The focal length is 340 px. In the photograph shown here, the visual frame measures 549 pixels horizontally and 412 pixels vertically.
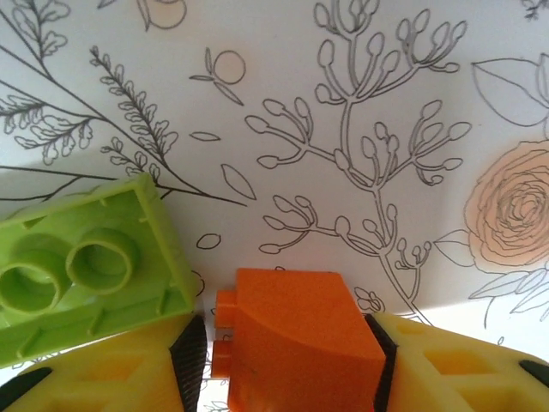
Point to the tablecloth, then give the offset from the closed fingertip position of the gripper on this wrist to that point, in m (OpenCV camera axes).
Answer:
[283, 86], offset (0.000, -0.061, -0.019)

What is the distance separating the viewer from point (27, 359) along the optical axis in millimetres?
75

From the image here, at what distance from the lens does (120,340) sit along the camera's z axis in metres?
0.074

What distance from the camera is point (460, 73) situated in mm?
78

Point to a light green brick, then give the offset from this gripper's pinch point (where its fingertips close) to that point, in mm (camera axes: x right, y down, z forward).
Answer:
(87, 275), offset (-45, -19, -18)

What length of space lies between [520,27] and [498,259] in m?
0.062

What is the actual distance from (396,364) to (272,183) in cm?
4.8

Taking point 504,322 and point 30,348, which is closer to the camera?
point 30,348

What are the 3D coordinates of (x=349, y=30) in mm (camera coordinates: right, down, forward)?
(16, -38, 72)

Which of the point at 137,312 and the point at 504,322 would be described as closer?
the point at 137,312

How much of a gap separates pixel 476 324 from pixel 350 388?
6.4 cm

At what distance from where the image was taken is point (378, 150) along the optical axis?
0.270 feet

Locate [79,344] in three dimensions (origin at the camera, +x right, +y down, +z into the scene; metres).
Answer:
(-0.046, 0.032, 0.076)

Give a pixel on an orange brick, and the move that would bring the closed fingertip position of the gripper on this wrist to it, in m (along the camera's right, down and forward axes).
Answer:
(296,336), offset (0.002, -0.008, -0.027)

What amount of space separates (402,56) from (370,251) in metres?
0.050

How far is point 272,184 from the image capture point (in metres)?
0.082

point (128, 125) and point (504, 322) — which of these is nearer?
point (128, 125)

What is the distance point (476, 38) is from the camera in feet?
0.250

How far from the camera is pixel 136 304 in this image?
0.082 meters

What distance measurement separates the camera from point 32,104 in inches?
2.74
